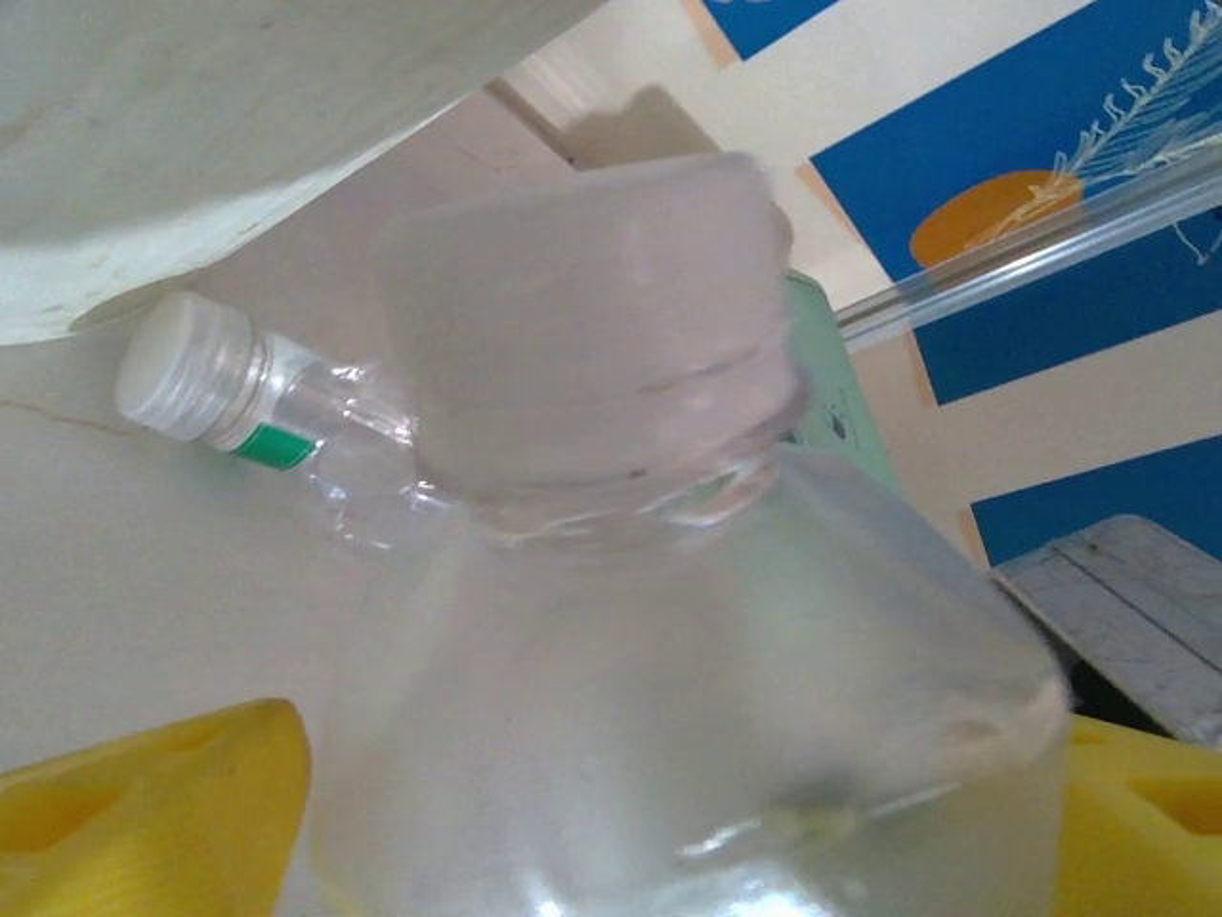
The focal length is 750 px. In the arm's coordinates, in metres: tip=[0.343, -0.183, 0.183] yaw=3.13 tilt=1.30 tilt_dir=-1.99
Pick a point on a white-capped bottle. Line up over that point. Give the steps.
White-capped bottle: at (249, 392)
Where the gripper would land: (28, 865)
Offset right in the image: about -0.010 m (as if seen from straight overhead; perspective puts the point's pixel right of the landing spot)
Offset up in the image: about 0.113 m
Image right, in the arm's axes = (cos(yaw), sin(yaw)) = (cos(3.13), sin(3.13)) = (-1.000, 0.012)
Image up, in the arm's axes = (-sin(yaw), cos(yaw)) = (-0.012, -1.000)
Move = offset right * image right + offset up * image up = -0.010 * (-1.000, 0.012) + 0.113 * (-0.012, -1.000) = (0.009, -0.113) m
New position = tip + move = (0.343, -0.183) + (0.009, -0.113) = (0.352, -0.296) m
Distance to move = sqrt(0.009^2 + (-0.113)^2) = 0.113 m
Already lined up (within 0.02 m)? 0.113 >= 0.02, so no
